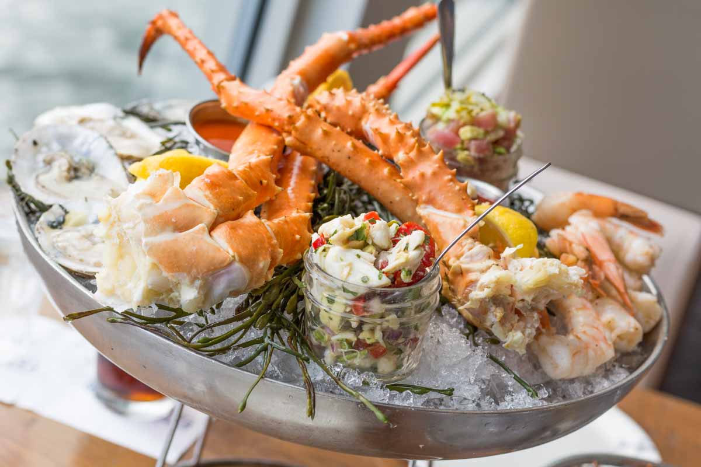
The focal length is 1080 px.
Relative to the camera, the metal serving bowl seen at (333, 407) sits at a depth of 20.1 inches.
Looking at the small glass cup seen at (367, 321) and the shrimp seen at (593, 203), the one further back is the shrimp.
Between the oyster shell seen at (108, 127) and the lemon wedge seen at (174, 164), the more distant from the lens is the oyster shell.
